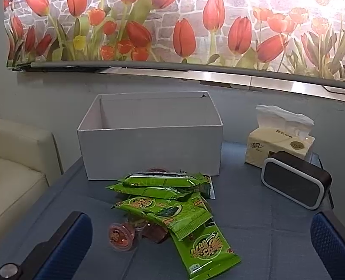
[request] depth of the spot at x=329, y=33
Use cm. A rough figure will do. Use a full sentence.
[reply] The camera sees the spot at x=329, y=33 at a depth of 52 centimetres.
[request] depth of the open white box @ x=153, y=137
Use cm. A rough figure will do. Use a full sentence.
[reply] The camera sees the open white box @ x=153, y=137 at a depth of 50 centimetres.
[request] depth of the dark speaker @ x=296, y=180
Use cm. A rough figure will do. Use a full sentence.
[reply] The camera sees the dark speaker @ x=296, y=180 at a depth of 45 centimetres.
[request] depth of the tissue pack @ x=283, y=140
Use cm. A rough figure will do. Use a full sentence.
[reply] The camera sees the tissue pack @ x=283, y=140 at a depth of 52 centimetres.
